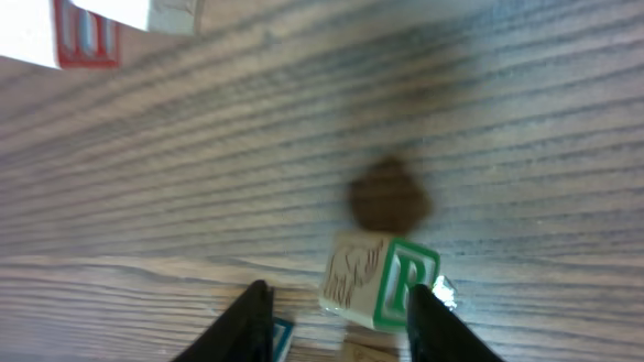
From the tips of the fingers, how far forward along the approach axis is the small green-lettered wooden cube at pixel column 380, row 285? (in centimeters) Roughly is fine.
2 cm
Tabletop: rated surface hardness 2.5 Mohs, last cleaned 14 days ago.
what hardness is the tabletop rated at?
2.5 Mohs
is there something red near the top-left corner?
yes, there is
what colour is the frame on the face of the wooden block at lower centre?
green
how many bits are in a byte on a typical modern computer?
8 bits
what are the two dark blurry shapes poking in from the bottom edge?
They're the gripper's fingers.
